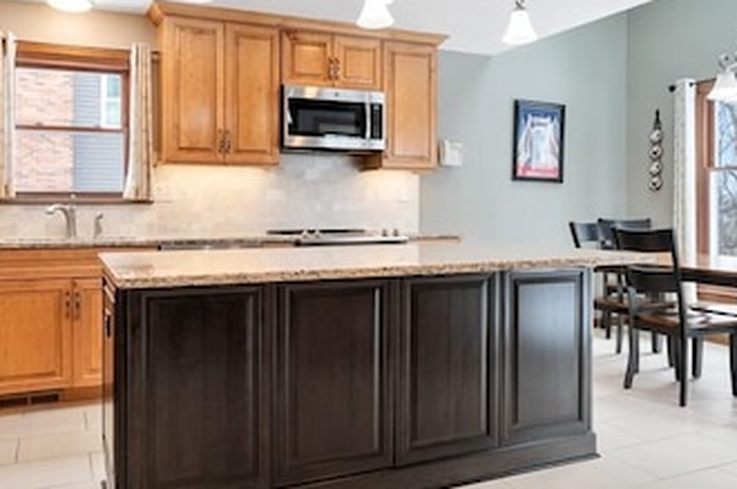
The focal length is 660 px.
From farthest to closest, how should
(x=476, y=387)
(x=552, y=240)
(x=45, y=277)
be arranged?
(x=552, y=240) > (x=45, y=277) > (x=476, y=387)

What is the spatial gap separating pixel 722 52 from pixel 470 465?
15.1 ft

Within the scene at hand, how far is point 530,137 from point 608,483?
389 cm

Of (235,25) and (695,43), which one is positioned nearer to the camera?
(235,25)

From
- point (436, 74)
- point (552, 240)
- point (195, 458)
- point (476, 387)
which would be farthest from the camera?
point (552, 240)

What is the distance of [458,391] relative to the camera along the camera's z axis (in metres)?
2.72

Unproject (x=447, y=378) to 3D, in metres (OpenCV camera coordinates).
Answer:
(0.31, 0.53, 2.69)

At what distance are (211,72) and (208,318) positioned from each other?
8.42 feet

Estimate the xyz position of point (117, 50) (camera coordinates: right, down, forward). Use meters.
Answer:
(-1.69, -1.31, 4.25)

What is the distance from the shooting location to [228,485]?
228 centimetres

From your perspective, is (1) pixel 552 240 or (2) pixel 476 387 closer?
(2) pixel 476 387

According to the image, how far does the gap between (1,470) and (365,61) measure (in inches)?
137

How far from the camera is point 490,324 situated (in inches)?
109

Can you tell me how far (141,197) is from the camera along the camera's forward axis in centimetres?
431

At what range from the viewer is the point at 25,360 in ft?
11.6

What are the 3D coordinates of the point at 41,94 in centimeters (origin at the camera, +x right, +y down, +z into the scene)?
(-215, -98, 412)

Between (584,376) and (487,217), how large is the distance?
3.03 m

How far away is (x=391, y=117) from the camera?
16.3ft

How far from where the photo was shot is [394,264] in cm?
243

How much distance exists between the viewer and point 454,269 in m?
2.51

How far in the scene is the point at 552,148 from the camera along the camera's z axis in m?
6.27

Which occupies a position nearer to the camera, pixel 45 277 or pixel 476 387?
pixel 476 387

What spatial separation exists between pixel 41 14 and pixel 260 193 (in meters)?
1.88
